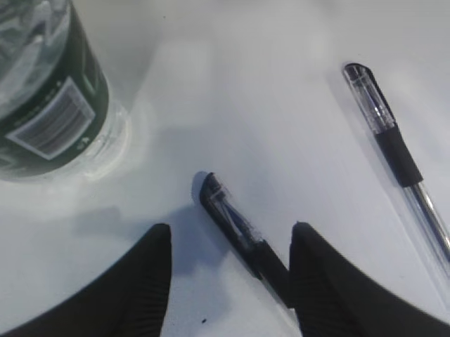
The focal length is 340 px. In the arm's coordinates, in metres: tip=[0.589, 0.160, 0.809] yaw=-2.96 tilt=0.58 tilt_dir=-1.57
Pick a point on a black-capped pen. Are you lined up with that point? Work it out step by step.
Black-capped pen: at (235, 221)
Spot straight below the gripper: (221, 243)
Gap right in the image ~ 0.006 m
Gap up in the image ~ 0.010 m
Image right, in the arm's axes = (cos(yaw), sin(yaw)) = (cos(-2.96), sin(-2.96)) = (-0.984, -0.181)
Image up, in the arm's axes = (-sin(yaw), cos(yaw)) = (0.181, -0.984)
Move = gap right * image right + gap up * image up = 0.006 * (-0.984, -0.181) + 0.010 * (0.181, -0.984) = (-0.004, -0.011) m
Target = tip + move = (0.589, 0.160) + (-0.004, -0.011) = (0.585, 0.149) m
Length of the move = sqrt((-0.004)**2 + (-0.011)**2) = 0.012 m
Lined up (within 0.02 m)? 0.012 < 0.02, so yes
